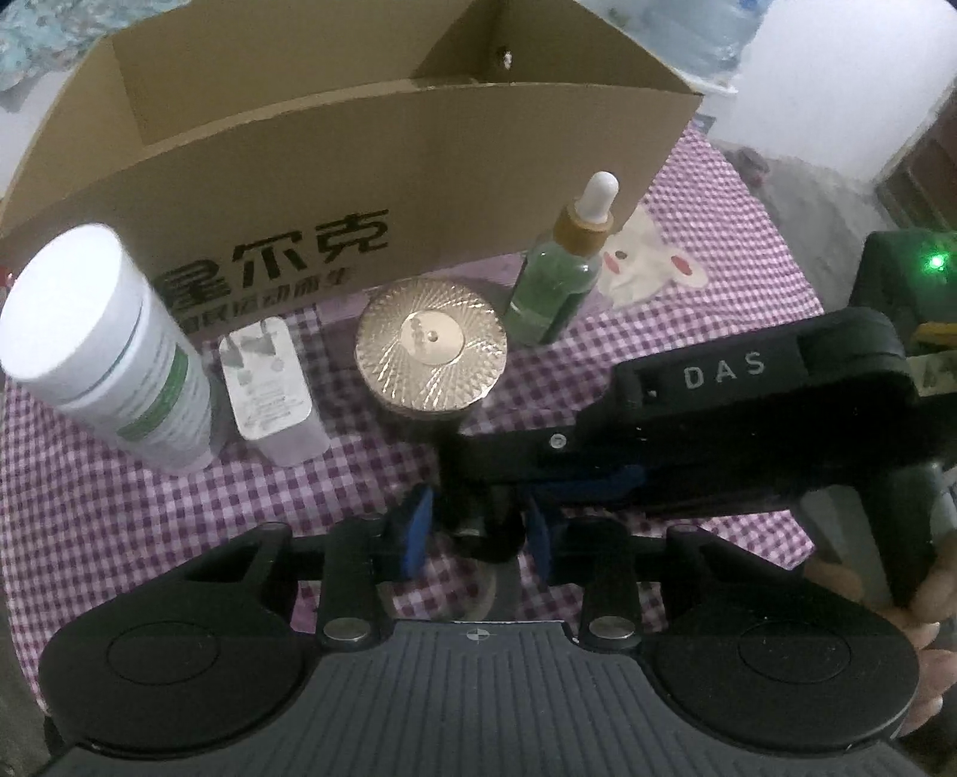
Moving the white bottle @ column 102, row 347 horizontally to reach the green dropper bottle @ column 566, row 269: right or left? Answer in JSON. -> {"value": "right"}
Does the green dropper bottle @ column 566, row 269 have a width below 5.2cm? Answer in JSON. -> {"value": true}
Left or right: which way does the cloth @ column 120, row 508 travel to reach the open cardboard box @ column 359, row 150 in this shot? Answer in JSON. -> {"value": "right"}
